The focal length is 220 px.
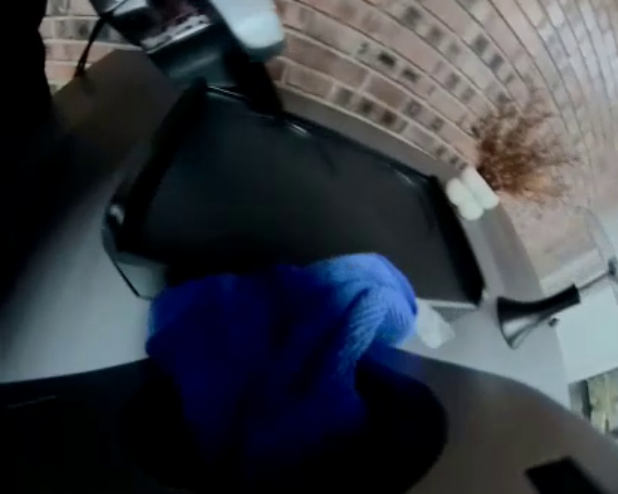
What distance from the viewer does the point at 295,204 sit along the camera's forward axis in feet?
0.396

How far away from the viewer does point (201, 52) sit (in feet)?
0.430

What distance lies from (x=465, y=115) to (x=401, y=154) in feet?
1.097

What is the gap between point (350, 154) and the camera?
0.582ft

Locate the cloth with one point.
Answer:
(277, 347)

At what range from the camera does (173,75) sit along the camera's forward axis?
0.452 feet

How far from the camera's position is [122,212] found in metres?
0.067

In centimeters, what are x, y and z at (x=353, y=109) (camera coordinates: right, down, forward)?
(12.3, -35.0, 51.4)

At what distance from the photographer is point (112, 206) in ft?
0.214

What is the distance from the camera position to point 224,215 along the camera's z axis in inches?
3.81

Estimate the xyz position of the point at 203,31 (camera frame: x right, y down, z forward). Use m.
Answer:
(-0.080, -0.172, 0.119)

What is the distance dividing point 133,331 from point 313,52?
561 mm

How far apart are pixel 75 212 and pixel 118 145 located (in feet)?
0.266

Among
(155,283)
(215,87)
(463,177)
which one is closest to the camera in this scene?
(155,283)

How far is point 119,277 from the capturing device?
0.118 metres

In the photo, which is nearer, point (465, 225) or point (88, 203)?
point (88, 203)

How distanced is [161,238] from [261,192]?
56 mm

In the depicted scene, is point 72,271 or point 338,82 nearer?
point 72,271
